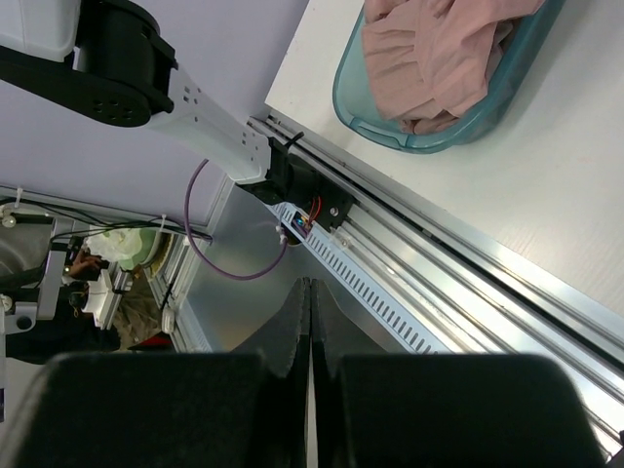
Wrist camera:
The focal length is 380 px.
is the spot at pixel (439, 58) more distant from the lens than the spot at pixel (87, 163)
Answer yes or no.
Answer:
no
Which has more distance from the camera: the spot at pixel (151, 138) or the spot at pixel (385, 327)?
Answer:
the spot at pixel (151, 138)
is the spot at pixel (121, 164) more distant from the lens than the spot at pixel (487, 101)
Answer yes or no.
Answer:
yes
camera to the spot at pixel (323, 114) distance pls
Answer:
682 mm
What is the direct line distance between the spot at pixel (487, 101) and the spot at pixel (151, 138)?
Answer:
649 mm
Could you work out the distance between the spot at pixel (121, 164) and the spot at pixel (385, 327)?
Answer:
611 mm
